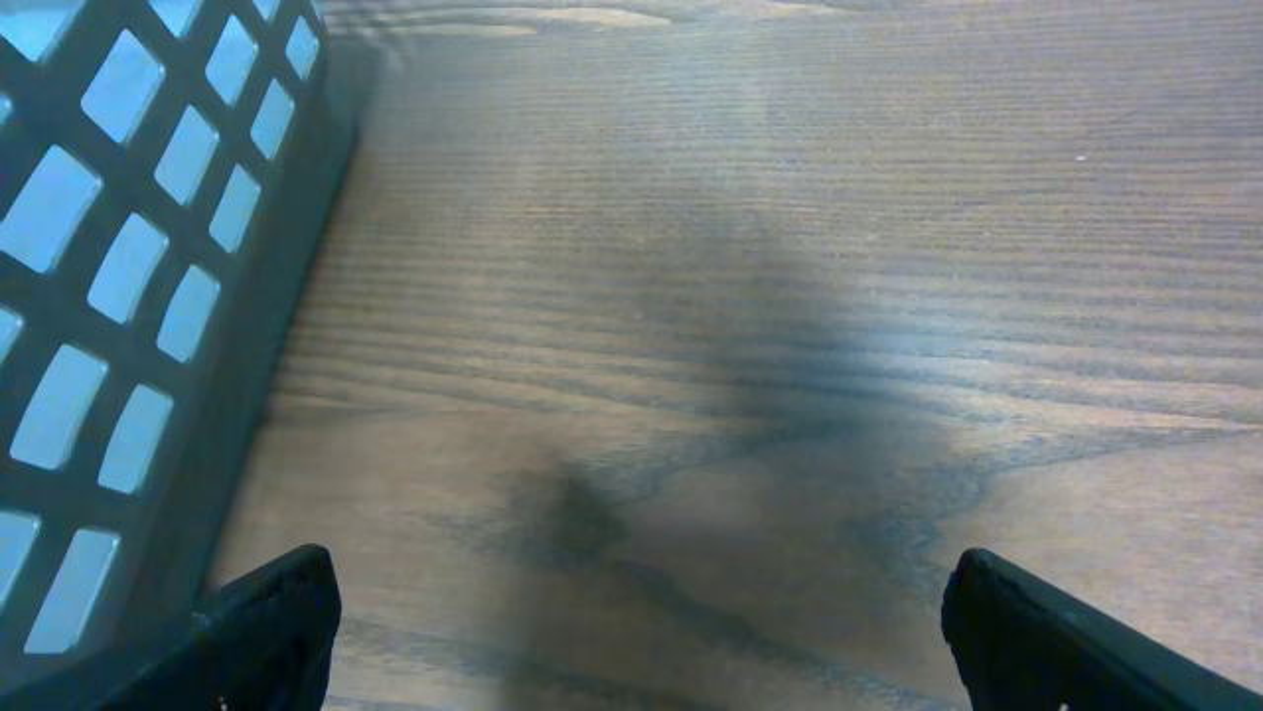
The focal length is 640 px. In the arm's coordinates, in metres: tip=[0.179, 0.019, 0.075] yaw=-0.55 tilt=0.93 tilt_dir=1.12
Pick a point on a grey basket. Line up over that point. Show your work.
Grey basket: pixel (178, 131)
Spot straight below the gripper: (672, 624)
Error right in the picture ≈ -0.119 m
Error up in the picture ≈ 0.112 m
Picture right, in the arm's axes = (cos(yaw), sin(yaw)) = (cos(-0.55), sin(-0.55)) = (0.853, -0.523)
Picture up, in the arm's axes = (-sin(yaw), cos(yaw)) = (0.523, 0.853)
Move = error right × picture right + error up × picture up = -0.119 × (0.853, -0.523) + 0.112 × (0.523, 0.853) = (-0.043, 0.158) m
New position = tip + move = (0.179, 0.019) + (-0.043, 0.158) = (0.136, 0.177) m
Distance to move = √((-0.043)² + 0.158²) = 0.164 m
Lined up to begin with (within 0.02 m)? 0.164 ≥ 0.02, so no
